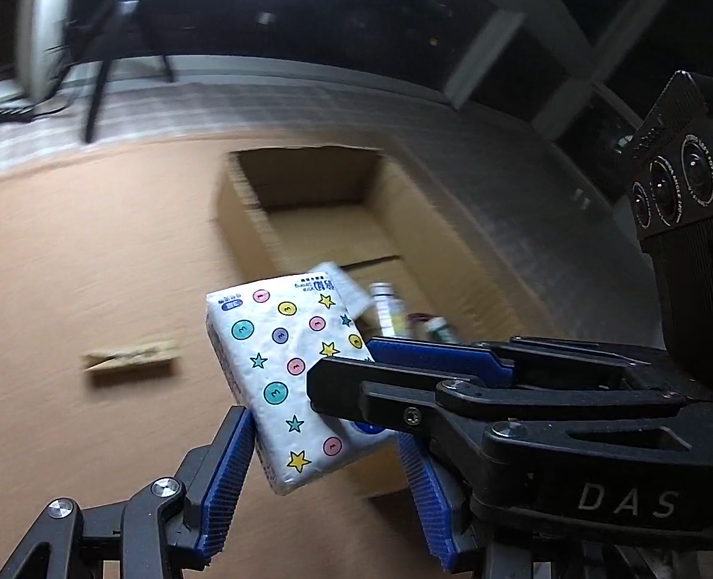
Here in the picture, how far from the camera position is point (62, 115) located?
29.1cm

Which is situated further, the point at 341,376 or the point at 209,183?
the point at 209,183

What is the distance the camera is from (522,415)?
75mm

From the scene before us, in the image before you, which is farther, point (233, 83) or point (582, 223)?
point (582, 223)

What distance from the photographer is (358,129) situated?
1.746 feet

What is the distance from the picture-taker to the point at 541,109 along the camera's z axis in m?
1.285

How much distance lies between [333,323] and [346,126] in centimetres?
45.6

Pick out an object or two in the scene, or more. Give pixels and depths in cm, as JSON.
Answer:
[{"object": "wooden clothespin", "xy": [132, 362], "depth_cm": 19.2}, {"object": "open cardboard box", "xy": [320, 220], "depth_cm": 34.6}, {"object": "white tissue pack", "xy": [287, 365], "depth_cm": 12.9}]

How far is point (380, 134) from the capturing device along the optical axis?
54.5 centimetres

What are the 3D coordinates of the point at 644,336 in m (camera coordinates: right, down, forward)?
(0.698, 0.095, 0.691)

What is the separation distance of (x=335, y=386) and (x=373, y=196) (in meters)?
0.294

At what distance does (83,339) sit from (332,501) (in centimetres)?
19.1

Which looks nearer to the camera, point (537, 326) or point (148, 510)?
point (148, 510)

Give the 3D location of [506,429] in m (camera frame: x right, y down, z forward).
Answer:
(0.030, 0.027, 0.066)

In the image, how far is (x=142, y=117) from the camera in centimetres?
34.4

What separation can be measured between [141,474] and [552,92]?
167.3 centimetres

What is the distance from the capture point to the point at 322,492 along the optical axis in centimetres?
20.6

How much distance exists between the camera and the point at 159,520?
5.9 centimetres
